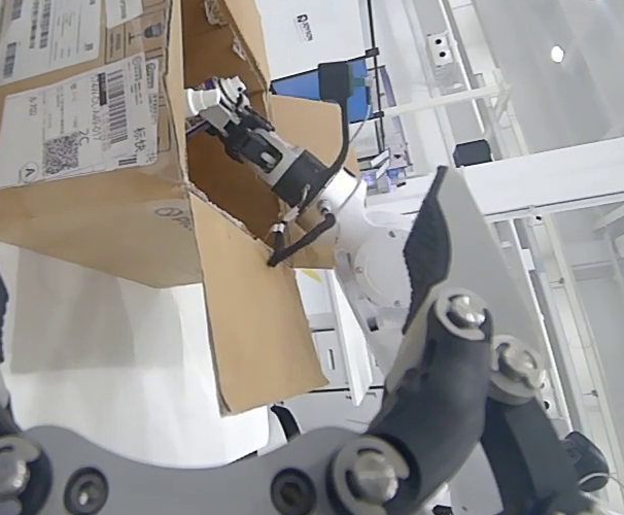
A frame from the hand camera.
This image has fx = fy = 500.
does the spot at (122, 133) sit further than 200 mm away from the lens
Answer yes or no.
Yes
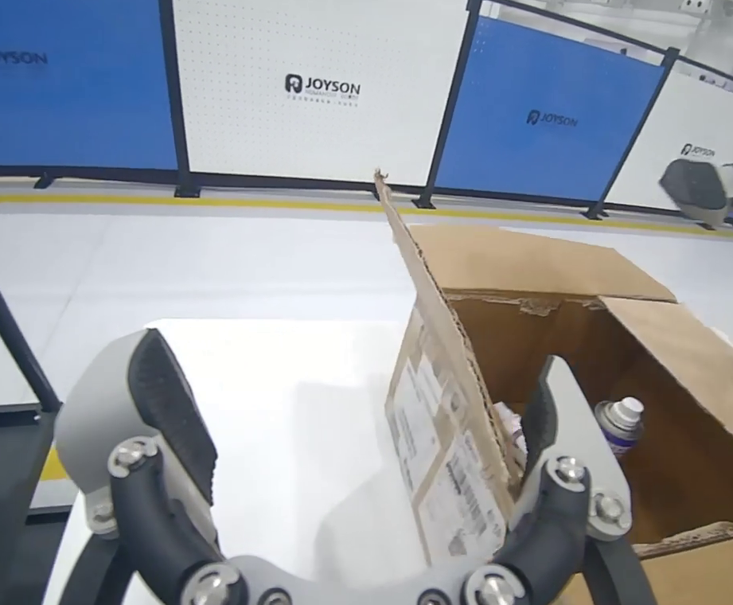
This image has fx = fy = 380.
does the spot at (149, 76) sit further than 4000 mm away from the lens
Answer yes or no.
No
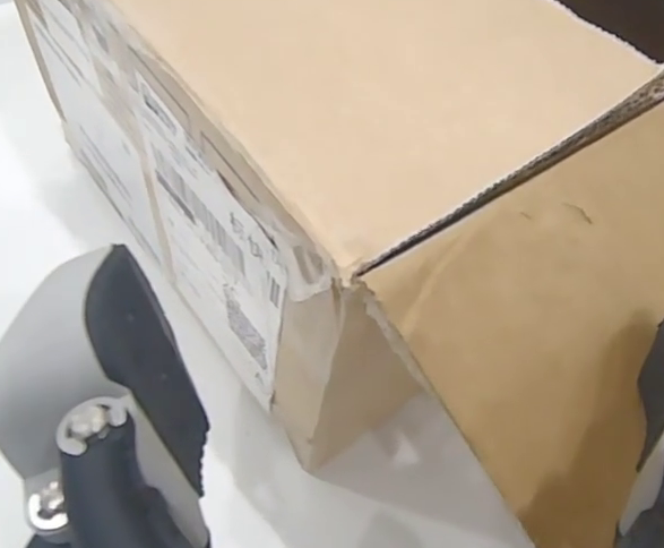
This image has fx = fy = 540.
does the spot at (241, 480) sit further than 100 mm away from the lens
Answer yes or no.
Yes
